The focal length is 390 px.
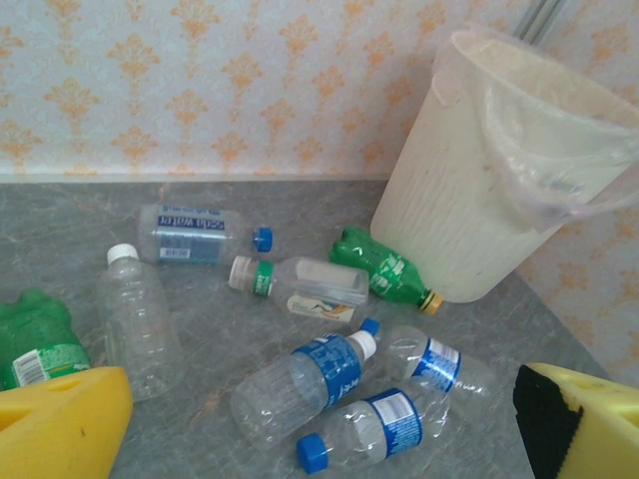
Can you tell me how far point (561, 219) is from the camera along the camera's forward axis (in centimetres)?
42.3

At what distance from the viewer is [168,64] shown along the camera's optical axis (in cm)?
51.2

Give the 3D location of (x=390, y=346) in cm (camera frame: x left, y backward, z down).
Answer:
(-8.4, -43.4, 11.8)

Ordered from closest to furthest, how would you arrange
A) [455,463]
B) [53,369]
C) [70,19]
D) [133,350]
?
[53,369]
[133,350]
[455,463]
[70,19]

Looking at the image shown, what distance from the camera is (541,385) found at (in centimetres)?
8.1

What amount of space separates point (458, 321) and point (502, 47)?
0.398 m

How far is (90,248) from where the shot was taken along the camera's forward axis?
460mm

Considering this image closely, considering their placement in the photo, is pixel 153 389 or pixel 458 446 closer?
pixel 153 389

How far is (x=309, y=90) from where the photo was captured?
62.3 cm

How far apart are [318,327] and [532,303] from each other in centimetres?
38.8

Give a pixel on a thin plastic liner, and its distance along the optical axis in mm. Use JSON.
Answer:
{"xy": [559, 190], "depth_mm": 410}

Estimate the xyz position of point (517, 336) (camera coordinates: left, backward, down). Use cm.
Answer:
(-29.7, -57.1, 14.1)

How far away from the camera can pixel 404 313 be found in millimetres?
535

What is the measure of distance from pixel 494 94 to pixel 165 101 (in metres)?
0.421

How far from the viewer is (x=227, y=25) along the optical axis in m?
0.507

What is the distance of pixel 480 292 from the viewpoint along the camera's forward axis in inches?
22.74

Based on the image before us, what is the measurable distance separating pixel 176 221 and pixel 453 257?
0.351m

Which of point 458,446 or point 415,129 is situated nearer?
point 458,446
